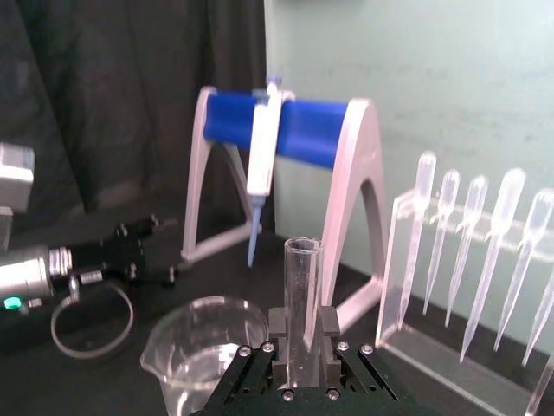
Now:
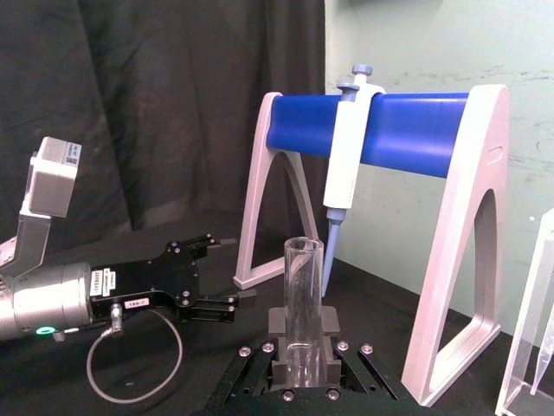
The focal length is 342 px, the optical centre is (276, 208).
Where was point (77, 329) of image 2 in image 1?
[39, 299]
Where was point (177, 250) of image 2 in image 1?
[124, 232]
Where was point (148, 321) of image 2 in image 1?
[103, 291]
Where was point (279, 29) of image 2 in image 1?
[221, 17]
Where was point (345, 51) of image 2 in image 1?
[285, 39]
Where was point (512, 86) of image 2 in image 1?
[420, 81]
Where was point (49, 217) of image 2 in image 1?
[11, 213]
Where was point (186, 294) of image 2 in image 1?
[133, 268]
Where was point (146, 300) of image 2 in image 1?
[100, 274]
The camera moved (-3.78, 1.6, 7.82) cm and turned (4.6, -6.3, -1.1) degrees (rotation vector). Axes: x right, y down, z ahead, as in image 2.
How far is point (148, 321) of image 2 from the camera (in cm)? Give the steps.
Match in image 1: (103, 291)
Lens distortion: small
With the camera's turn undone = (103, 291) rotated by (-4.6, 6.3, 1.1) degrees = (143, 313)
Shift in y = 313 - 321 = -8 px, too small to triangulate
Depth by eye: about 44.6 cm
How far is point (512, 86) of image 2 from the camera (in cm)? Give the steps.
Match in image 1: (420, 81)
Lens distortion: small
With the camera's turn undone = (420, 81) rotated by (-4.6, 6.3, 1.1) degrees = (464, 109)
Shift in x = 464 - 512 = -48 px
Pixels from centre = 464 - 276 = 188 px
Depth = (focal length * move right - pixels from centre * move ahead) / shift = (342 * (-3.78) - 188 * 7.82) / (-48) = (-1292.76 - 1470.16) / (-48) = -2762.92 / (-48) = 57.6 cm
